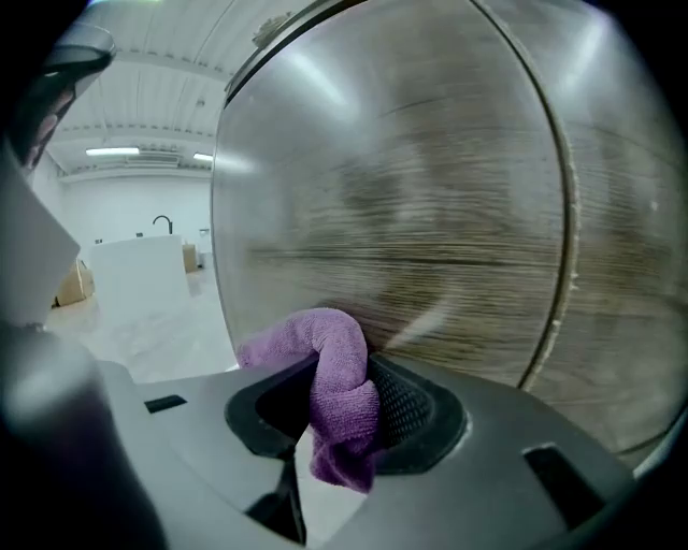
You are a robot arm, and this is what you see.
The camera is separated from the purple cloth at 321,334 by 4 in.
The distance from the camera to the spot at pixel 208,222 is 140 in.
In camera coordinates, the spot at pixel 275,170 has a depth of 5 in.
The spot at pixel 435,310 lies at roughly 3 in from the camera.
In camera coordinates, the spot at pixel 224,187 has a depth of 7 in.
